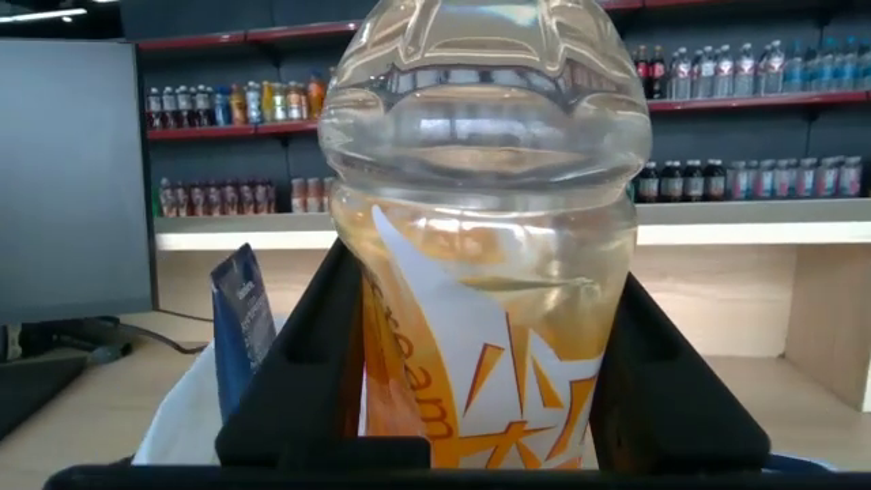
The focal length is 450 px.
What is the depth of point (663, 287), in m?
0.510
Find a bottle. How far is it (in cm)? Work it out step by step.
Position in the image: (745, 67)
Edge pixels: (743, 97), (747, 43)
Span in pixels = sqrt((747 - 743)^2 + (97 - 43)^2) = 54 px
Real span: about 18.2 cm
Distance = focal length * real span / span in pixels = 450 * 18.2 / 54 = 151.7 cm
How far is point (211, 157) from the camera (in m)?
1.829
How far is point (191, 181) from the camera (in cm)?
186.3
